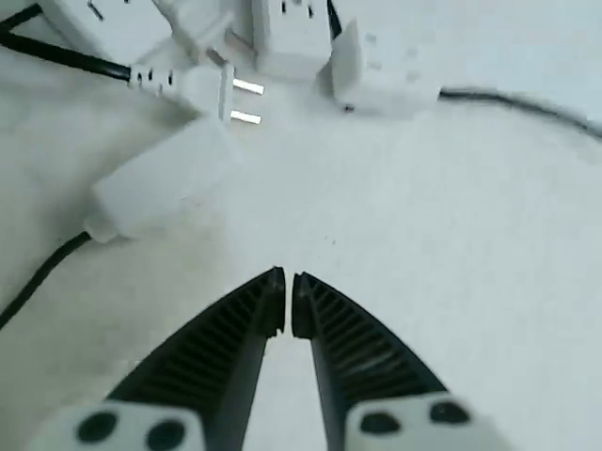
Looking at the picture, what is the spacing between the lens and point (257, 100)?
0.197 metres

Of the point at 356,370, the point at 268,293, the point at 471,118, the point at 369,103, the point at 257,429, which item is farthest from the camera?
the point at 471,118

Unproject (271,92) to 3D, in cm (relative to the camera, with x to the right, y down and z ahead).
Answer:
(-1.8, -6.3, 20.0)

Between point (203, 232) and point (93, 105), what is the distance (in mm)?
67

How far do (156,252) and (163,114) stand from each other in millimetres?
59

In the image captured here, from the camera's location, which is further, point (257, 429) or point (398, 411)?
point (257, 429)

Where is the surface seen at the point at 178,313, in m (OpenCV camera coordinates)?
(-0.050, 0.034, 0.164)

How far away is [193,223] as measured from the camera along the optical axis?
17.3cm

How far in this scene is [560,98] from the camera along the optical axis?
269mm

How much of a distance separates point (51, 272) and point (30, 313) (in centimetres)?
1.5

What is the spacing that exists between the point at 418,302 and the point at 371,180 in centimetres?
6.3

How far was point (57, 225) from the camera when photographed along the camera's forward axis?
6.12 inches

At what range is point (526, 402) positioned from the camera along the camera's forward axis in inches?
8.53

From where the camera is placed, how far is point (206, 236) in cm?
17.4

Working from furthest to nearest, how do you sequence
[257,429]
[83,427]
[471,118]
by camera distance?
[471,118] → [257,429] → [83,427]

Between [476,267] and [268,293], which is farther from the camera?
[476,267]

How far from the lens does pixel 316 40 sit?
0.192m

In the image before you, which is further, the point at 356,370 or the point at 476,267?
the point at 476,267

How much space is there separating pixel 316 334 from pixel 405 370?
2.5 cm

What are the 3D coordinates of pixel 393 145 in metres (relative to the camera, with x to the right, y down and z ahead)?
(0.043, -0.042, 0.219)

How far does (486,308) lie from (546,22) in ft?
0.650

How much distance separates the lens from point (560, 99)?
0.884 feet

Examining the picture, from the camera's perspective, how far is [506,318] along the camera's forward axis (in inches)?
8.75
